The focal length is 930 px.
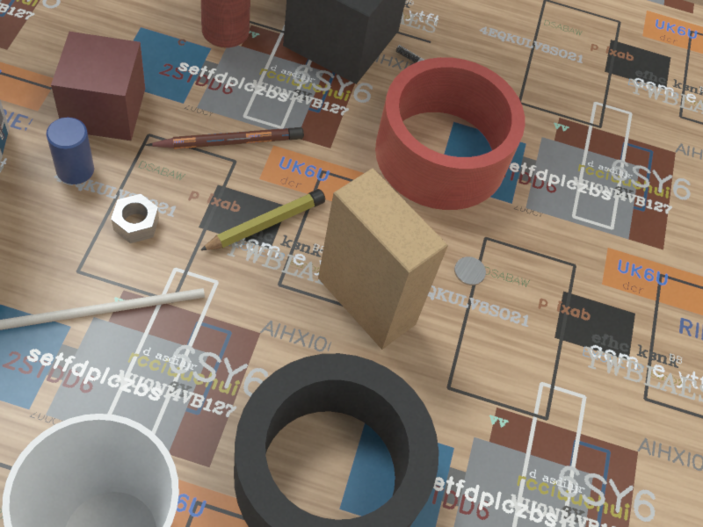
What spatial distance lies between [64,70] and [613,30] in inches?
16.61

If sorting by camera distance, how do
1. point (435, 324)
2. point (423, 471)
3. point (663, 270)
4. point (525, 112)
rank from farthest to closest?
point (525, 112) → point (663, 270) → point (435, 324) → point (423, 471)

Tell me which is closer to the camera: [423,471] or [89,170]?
[423,471]

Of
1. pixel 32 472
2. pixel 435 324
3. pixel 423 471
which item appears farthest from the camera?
pixel 435 324

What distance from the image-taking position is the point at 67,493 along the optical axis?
47.9cm

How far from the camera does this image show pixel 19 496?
0.430 meters

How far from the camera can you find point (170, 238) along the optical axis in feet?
1.941

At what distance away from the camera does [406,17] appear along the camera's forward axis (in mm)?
715

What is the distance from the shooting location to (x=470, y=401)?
1.837ft

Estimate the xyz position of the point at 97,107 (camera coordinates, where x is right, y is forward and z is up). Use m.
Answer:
(-0.164, 0.598, 0.101)

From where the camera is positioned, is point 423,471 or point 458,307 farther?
point 458,307

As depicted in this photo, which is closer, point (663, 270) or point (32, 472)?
point (32, 472)

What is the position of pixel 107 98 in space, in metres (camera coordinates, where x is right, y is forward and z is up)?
(-0.155, 0.590, 0.105)

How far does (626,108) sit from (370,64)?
7.71 inches

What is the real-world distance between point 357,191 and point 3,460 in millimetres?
244

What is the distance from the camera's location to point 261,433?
1.589 feet

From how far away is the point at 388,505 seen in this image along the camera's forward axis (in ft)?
1.553

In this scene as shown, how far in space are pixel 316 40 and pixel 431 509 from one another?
1.101 ft

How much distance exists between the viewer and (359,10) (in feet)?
2.023

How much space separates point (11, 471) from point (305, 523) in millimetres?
143

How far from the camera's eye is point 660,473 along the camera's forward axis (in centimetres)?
55.1

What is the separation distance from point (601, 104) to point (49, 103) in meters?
0.399

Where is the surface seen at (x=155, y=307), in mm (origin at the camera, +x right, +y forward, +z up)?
(-120, 566, -27)
